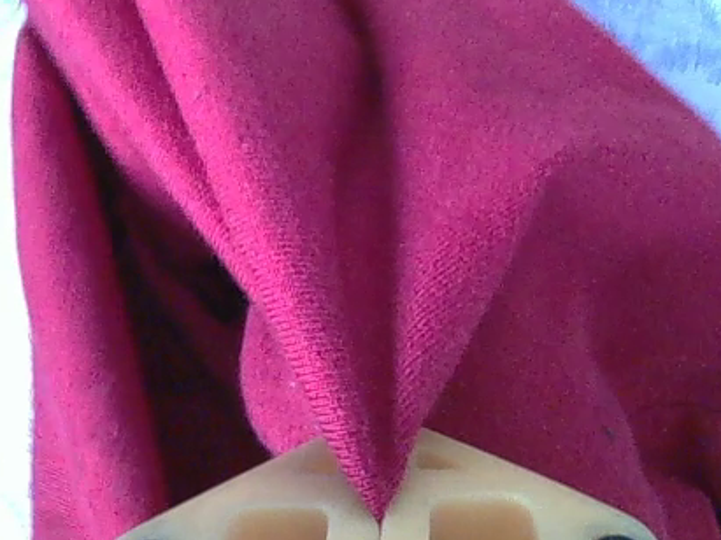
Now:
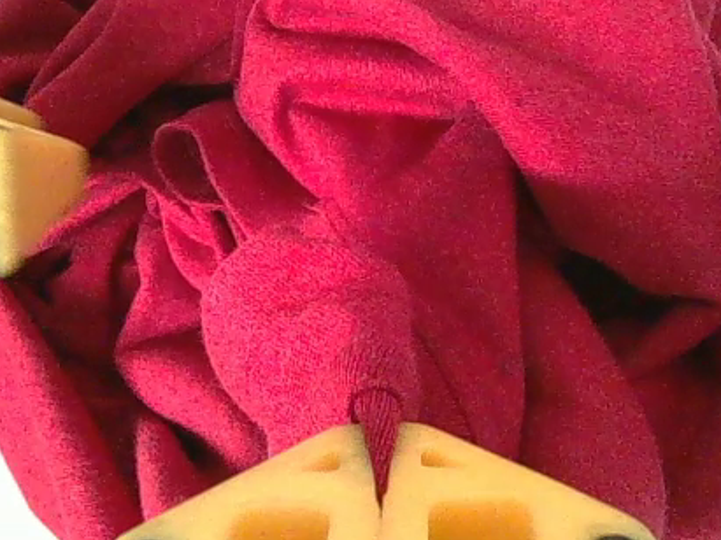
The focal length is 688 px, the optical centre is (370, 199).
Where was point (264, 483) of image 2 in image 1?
on the gripper
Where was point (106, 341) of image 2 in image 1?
hidden
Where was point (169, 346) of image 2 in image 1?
hidden
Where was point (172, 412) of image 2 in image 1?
out of view
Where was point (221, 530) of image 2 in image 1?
on the gripper
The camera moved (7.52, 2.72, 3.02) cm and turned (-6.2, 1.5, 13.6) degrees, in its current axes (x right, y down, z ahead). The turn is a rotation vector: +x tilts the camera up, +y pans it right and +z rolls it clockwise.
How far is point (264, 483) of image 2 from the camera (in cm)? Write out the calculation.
In image 1: it moves with the camera, so can't triangulate
Estimated depth ≈ 7.5 cm
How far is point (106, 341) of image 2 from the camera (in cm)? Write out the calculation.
In image 1: hidden, so can't triangulate
Estimated depth ≈ 24.6 cm
